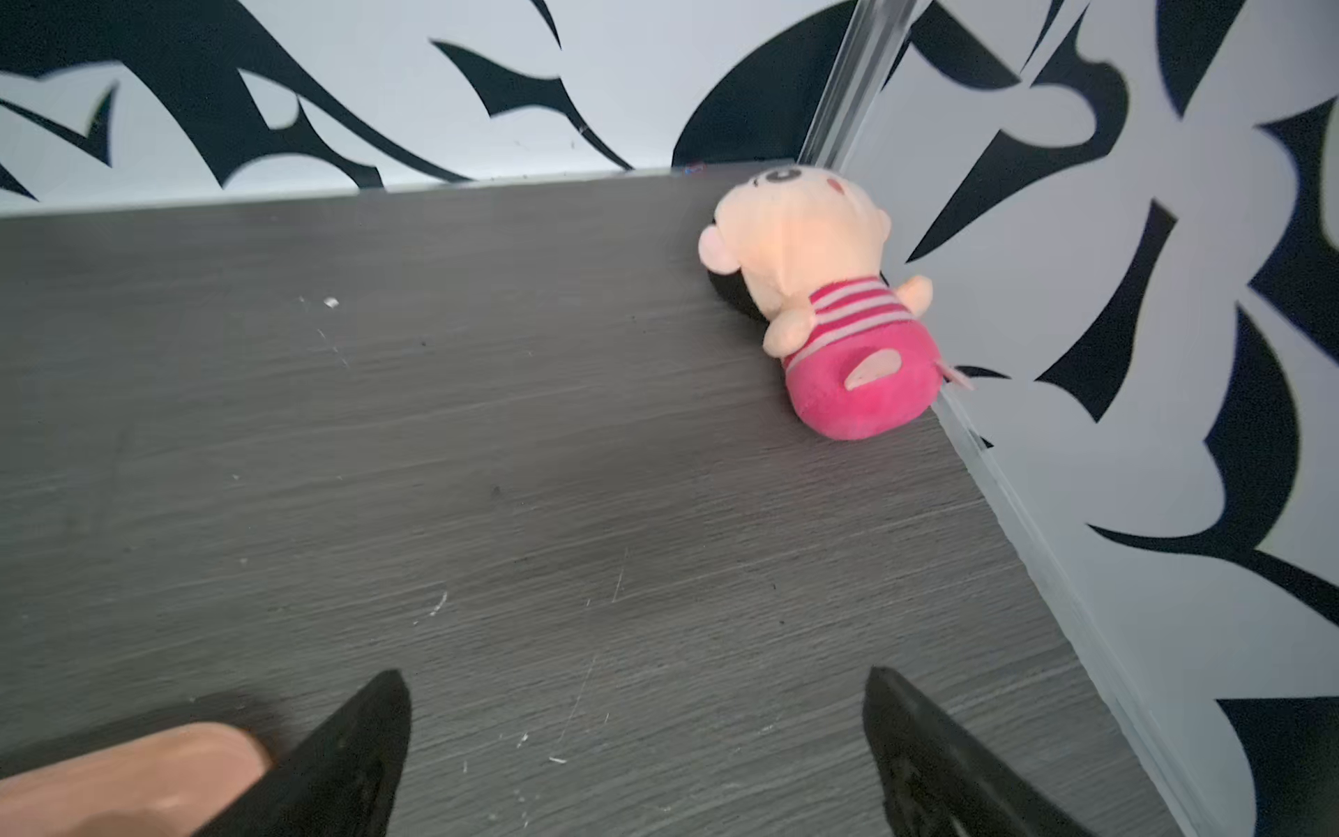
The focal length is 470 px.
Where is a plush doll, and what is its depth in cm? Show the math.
Pixel: (797, 231)
Edge pixels: (756, 176), (909, 421)
Size in pixels = √((909 - 756)² + (421 - 176)²) = 289 px
True size ≈ 16.8 cm
Distance = focal length · true size / size in pixels = 470 · 16.8 / 289 = 27.3 cm
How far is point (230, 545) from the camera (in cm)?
24.3
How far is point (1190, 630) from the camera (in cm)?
26.6
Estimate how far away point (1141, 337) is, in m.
0.266
